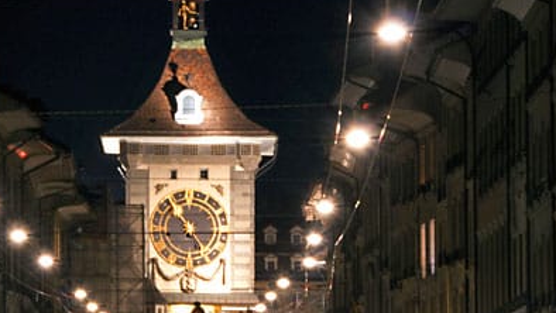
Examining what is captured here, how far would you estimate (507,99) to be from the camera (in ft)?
222

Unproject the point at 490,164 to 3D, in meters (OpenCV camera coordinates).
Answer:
(6.31, 0.23, 72.17)

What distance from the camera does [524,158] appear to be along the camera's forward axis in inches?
2549

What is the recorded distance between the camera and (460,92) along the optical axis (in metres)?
78.9

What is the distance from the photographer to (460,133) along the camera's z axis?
79.5 m

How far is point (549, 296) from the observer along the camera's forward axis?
197ft

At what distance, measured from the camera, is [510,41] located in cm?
6757

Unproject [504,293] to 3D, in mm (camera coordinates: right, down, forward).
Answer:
(6451, 3923, 69155)

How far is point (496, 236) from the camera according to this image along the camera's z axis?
7116 centimetres

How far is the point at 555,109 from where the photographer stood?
58.5 m

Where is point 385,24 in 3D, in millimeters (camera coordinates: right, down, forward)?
(1969, -2409, 44247)

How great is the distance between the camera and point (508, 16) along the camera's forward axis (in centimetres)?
6801
